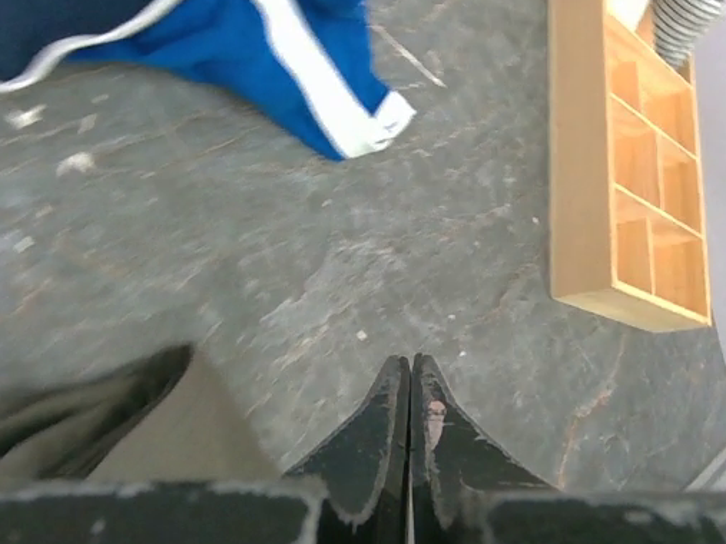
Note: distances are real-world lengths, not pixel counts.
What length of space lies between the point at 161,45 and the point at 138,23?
0.018 m

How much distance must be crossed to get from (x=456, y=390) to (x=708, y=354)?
0.380 metres

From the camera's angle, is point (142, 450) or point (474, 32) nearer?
point (142, 450)

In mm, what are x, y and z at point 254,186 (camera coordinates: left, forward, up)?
(53, 317, 42)

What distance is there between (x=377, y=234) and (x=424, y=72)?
0.126 m

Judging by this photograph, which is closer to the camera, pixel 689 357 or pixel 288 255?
pixel 288 255

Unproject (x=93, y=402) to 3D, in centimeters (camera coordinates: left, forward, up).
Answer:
(10.6, 25.5, -5.2)

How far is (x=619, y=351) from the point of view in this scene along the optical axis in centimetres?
50.1

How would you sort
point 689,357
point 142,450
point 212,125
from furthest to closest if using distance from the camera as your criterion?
point 689,357 → point 212,125 → point 142,450

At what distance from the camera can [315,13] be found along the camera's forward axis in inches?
11.91

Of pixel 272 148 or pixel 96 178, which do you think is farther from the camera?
pixel 272 148

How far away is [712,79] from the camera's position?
61.6 cm

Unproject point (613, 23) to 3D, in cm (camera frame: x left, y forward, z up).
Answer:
(-20.2, 48.6, 20.0)

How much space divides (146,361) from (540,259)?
294mm

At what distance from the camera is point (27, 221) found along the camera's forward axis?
0.831 ft

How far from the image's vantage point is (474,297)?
15.83 inches

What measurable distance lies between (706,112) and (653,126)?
0.187 m

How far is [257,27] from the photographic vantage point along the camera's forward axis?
278 millimetres

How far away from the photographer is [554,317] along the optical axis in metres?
0.453

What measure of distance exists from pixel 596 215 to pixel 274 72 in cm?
25.9

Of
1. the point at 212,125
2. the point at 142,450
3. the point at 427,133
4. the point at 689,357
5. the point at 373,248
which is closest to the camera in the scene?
the point at 142,450

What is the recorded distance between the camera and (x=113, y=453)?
25.2 cm

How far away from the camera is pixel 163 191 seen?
288mm
